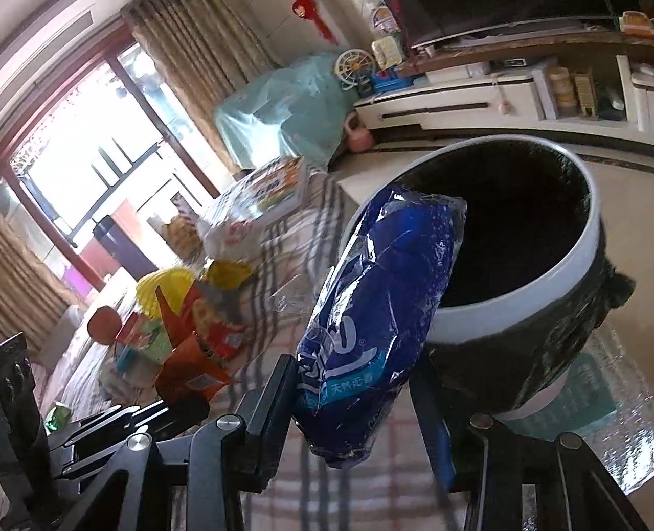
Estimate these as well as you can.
Tell me: the point at (91, 249) or the point at (345, 133), which is nearer the camera? Answer in a sentence.
Comparing the point at (91, 249) with the point at (345, 133), the nearer to the camera is the point at (345, 133).
Tell me: the point at (446, 131) or the point at (401, 225), which is nearer the camera? Answer in a sentence.
Comparing the point at (446, 131) with the point at (401, 225), the nearer to the camera is the point at (401, 225).
Tell me: the point at (618, 313) or the point at (260, 322), which is nearer the camera? Answer in a sentence.
Comparing the point at (618, 313) with the point at (260, 322), the nearer to the camera is the point at (260, 322).
Depth reading at the point at (112, 232) (centimeters)? Round it. Answer in a sentence.
The point at (112, 232) appears at a camera distance of 58 cm.
